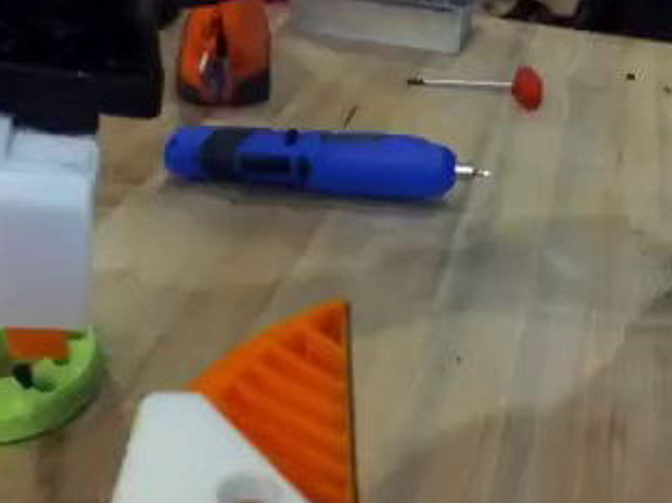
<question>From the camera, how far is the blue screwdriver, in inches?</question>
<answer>21</answer>
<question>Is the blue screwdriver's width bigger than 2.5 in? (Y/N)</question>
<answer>N</answer>
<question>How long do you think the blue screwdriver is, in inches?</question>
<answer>9</answer>
